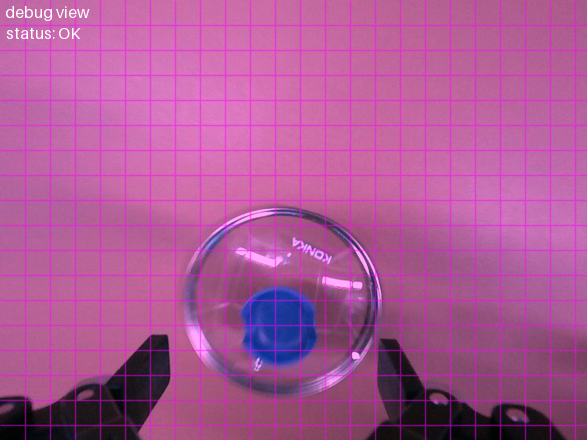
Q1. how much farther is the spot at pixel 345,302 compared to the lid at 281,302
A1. 5.3 centimetres

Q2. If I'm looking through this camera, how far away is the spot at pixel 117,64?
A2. 28.4 centimetres

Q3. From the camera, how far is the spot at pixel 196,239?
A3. 30.4 centimetres

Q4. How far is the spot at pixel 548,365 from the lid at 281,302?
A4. 25.7 centimetres

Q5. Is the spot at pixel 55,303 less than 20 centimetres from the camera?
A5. no

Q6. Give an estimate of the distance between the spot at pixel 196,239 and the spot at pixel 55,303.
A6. 14.2 centimetres

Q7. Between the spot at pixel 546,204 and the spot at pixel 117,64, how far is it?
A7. 37.3 centimetres

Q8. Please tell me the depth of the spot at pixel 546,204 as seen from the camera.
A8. 29.8 centimetres

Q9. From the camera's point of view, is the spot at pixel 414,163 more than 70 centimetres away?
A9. no

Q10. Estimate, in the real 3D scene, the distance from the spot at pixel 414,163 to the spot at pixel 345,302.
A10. 13.2 centimetres

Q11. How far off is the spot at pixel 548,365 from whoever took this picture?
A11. 31.8 centimetres

